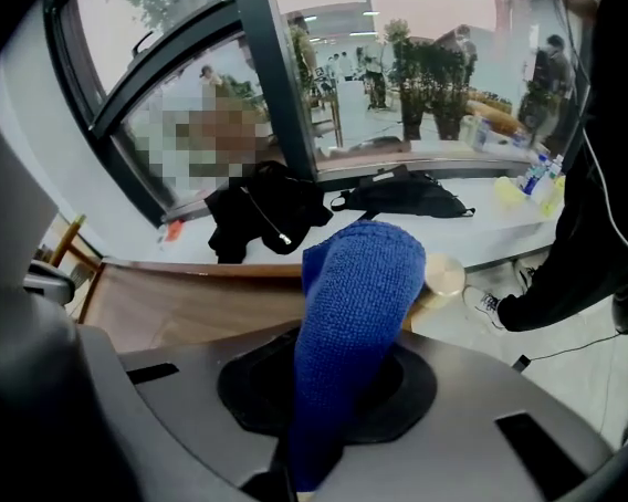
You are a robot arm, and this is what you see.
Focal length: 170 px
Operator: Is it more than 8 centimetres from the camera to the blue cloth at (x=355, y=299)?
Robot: No
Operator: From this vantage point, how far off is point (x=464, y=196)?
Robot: Roughly 44.5 centimetres
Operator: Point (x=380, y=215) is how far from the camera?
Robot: Roughly 50.0 centimetres
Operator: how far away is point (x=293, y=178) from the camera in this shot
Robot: Roughly 52.1 centimetres
